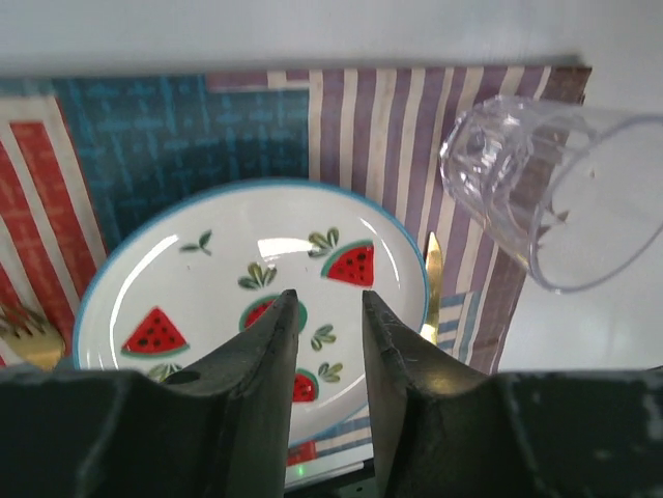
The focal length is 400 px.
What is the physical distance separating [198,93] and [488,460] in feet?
0.597

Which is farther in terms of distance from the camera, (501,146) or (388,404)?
(501,146)

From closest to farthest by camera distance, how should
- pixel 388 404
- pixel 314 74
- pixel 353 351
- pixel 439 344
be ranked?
1. pixel 388 404
2. pixel 314 74
3. pixel 353 351
4. pixel 439 344

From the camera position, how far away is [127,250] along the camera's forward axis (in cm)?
18.3

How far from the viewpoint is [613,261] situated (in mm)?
199

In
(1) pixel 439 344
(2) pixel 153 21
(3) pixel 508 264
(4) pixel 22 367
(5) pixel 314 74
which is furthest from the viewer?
(1) pixel 439 344

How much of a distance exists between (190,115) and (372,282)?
0.143m

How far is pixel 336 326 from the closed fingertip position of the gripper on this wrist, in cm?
12.3

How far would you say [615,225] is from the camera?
206 millimetres

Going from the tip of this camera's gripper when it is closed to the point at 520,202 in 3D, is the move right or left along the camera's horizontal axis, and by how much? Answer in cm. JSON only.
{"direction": "right", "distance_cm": 8.7}

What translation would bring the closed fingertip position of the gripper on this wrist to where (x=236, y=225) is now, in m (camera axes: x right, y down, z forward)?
(-0.048, -0.031, 0.057)

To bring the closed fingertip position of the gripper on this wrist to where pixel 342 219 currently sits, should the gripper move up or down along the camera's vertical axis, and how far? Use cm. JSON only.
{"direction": "up", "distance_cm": 3.5}

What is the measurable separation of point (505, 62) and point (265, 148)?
141mm

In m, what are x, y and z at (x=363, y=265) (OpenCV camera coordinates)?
(0.017, 0.009, 0.248)

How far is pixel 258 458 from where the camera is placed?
0.228ft

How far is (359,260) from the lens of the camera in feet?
0.805

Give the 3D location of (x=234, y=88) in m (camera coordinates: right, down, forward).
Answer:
(-0.045, -0.073, 0.181)

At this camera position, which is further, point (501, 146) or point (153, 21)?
point (501, 146)

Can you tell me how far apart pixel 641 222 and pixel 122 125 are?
0.248 meters

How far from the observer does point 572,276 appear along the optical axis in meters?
0.200

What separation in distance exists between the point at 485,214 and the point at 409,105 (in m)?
0.070

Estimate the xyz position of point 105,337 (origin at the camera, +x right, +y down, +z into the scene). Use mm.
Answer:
(-121, 46, 210)

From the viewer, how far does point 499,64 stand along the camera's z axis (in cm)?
22.1

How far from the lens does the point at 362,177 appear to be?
0.743 feet

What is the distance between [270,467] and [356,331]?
0.646ft

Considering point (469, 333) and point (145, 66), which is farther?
point (469, 333)

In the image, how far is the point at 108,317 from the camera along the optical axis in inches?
8.04
